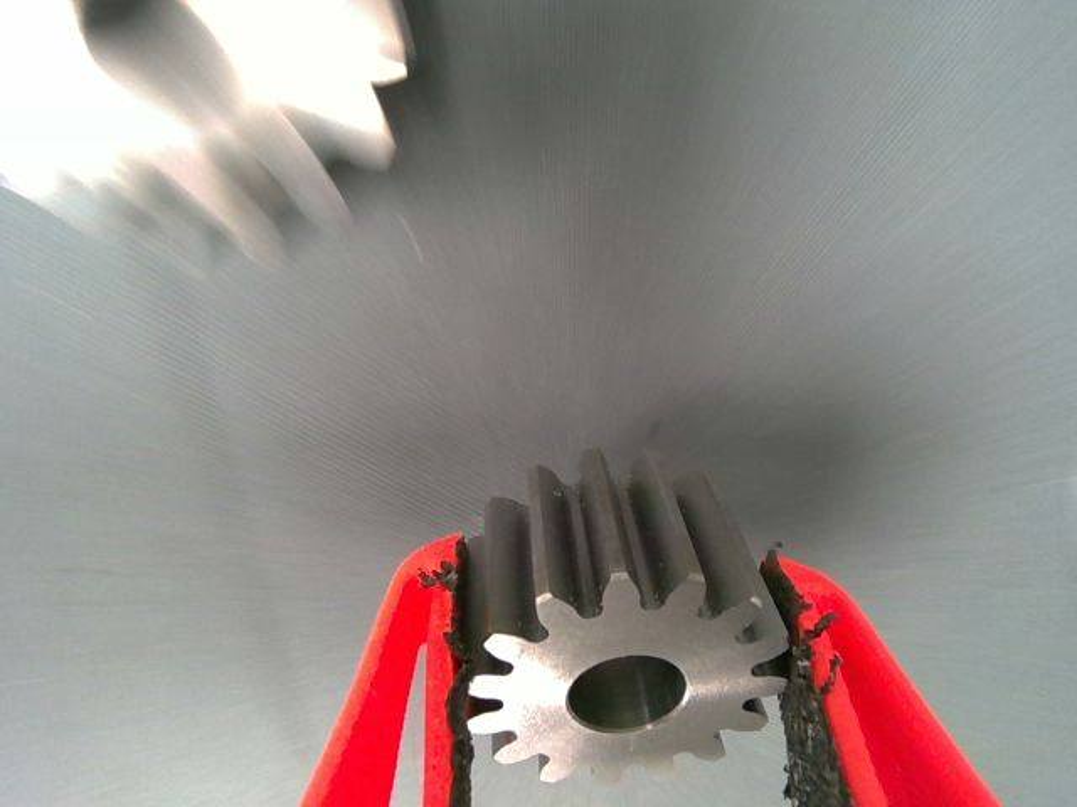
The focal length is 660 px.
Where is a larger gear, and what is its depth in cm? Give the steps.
Position in the image: (623, 617)
Edges: (467, 620), (774, 610)
Apparent size = √((774 - 467)² + (620 - 610)²) = 307 px
Real size ≈ 3.7 cm
Distance from the camera = focal length · real size / apparent size = 660 · 3.7 / 307 = 8.0 cm
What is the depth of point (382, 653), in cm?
7.2
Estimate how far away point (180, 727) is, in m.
0.163
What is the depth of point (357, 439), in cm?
12.4
